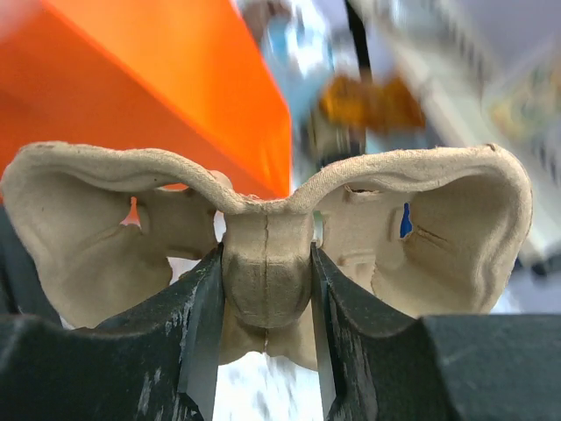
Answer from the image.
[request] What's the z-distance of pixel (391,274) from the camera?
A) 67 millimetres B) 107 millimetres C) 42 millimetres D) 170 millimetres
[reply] D
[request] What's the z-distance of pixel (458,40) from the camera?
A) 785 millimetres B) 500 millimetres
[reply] B
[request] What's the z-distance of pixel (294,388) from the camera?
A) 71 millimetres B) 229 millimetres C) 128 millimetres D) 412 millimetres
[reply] D
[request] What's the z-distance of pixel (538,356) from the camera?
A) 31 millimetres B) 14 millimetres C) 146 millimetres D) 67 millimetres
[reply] A
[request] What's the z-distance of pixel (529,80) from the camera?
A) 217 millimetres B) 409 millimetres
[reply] B
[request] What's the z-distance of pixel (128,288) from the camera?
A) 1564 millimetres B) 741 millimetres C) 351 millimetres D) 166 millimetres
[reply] D
